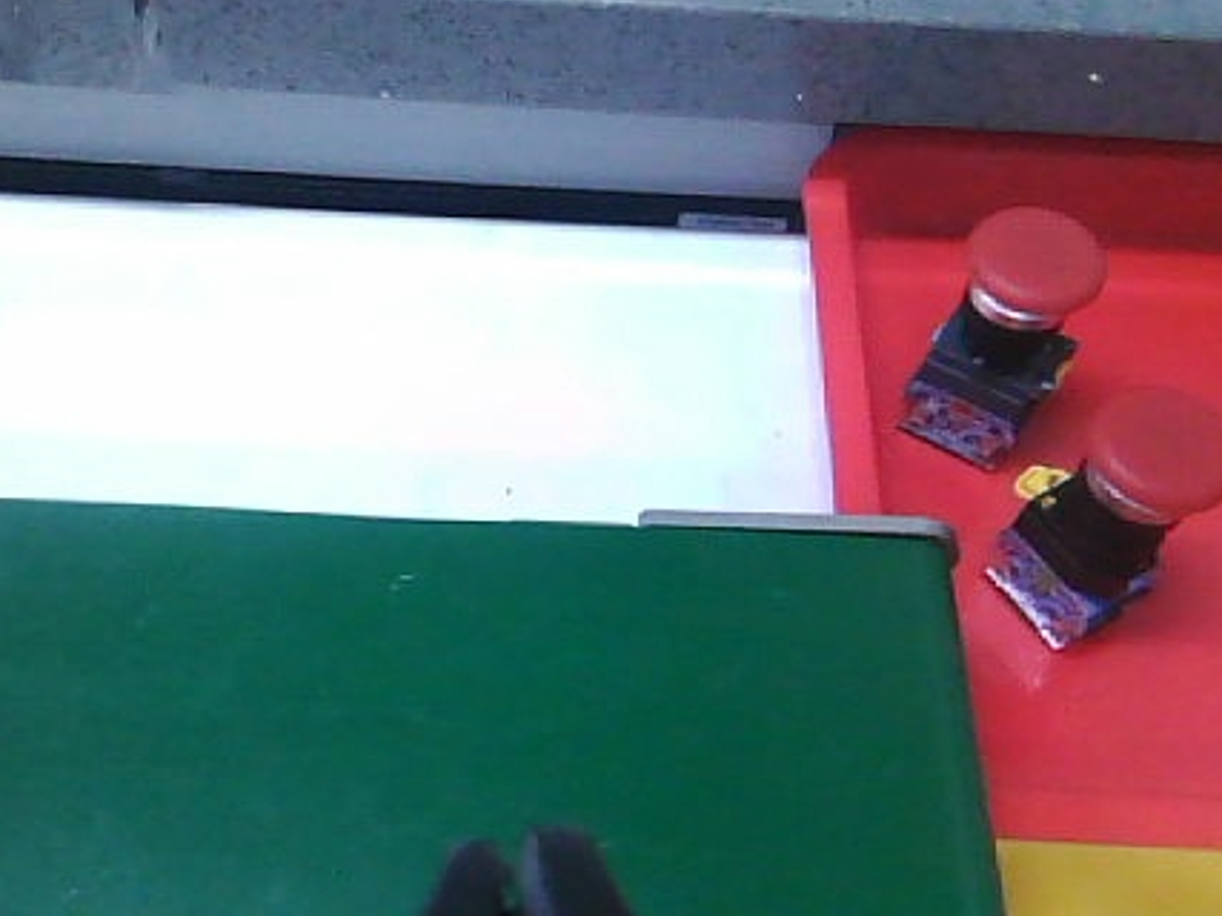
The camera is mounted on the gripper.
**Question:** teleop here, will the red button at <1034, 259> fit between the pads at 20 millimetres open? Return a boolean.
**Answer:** False

